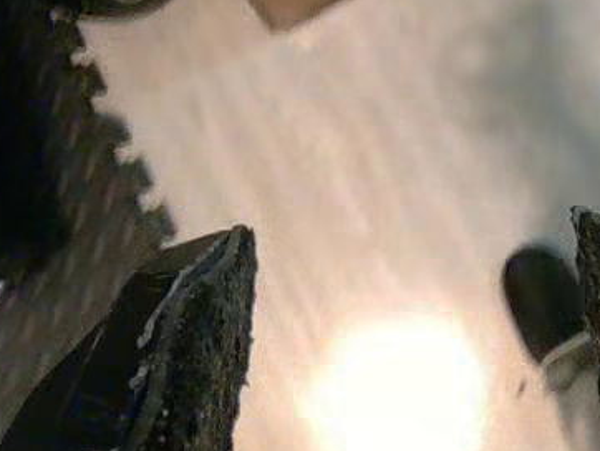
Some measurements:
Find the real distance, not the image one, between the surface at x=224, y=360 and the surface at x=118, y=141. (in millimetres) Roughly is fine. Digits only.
671
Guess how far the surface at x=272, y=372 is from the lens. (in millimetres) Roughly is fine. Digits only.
675
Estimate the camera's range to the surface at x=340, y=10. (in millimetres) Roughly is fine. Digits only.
672
